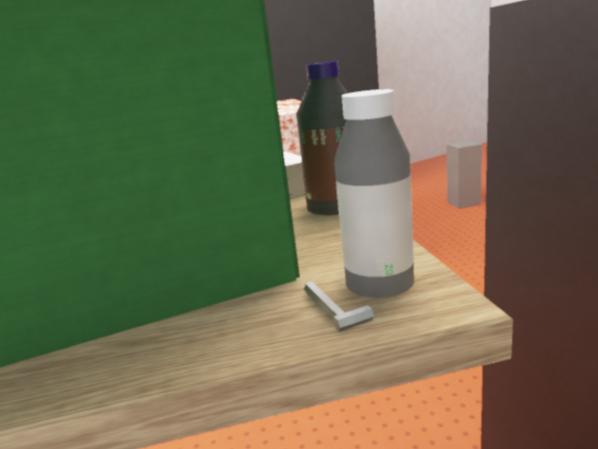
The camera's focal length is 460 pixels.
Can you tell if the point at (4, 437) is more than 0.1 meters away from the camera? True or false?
True.
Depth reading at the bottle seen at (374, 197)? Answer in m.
That's 0.270 meters.
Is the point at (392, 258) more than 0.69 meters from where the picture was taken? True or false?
False.
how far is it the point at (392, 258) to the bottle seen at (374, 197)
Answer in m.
About 0.042 meters.
